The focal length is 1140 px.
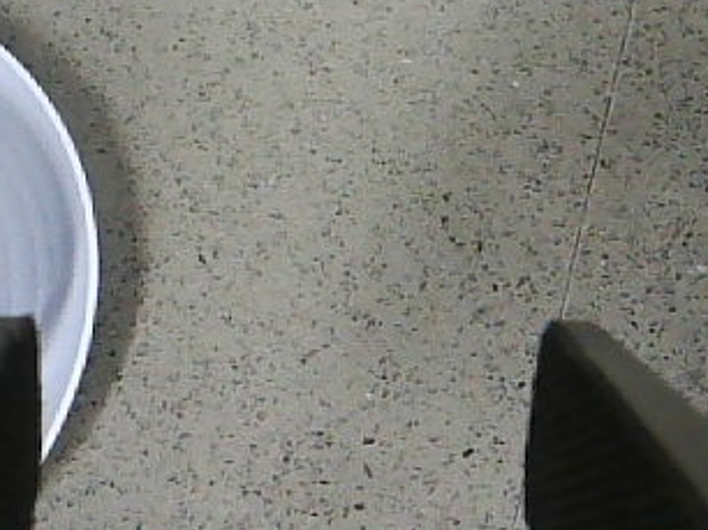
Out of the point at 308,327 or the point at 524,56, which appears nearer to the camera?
the point at 308,327

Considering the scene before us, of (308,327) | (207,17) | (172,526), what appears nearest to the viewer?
(172,526)

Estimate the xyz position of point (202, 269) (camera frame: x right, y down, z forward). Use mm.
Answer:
(-52, 2, 393)

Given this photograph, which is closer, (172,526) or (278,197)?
(172,526)

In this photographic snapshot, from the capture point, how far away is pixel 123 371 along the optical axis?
380 millimetres

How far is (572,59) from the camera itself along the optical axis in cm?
43.5

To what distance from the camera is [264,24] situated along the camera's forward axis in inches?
16.72

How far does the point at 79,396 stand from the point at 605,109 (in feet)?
0.71

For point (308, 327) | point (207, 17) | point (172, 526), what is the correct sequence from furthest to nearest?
point (207, 17) → point (308, 327) → point (172, 526)

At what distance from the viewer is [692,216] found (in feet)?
1.38

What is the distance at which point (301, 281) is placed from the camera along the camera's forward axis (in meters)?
0.40

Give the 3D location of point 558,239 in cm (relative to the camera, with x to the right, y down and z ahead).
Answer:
(7.2, -0.9, 41.2)

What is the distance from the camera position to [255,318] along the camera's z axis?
0.39 metres

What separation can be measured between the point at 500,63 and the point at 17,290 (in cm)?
19.5

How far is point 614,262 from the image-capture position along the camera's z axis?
412 mm

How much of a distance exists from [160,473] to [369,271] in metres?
0.10

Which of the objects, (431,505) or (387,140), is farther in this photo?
(387,140)

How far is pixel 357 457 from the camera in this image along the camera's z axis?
0.38 metres

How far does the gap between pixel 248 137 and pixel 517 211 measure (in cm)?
10.0

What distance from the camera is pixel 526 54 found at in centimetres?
43.4

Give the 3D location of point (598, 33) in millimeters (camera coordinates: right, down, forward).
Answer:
(94, -89, 440)

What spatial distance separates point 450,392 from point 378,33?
137mm

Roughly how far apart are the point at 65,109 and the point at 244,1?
0.261ft
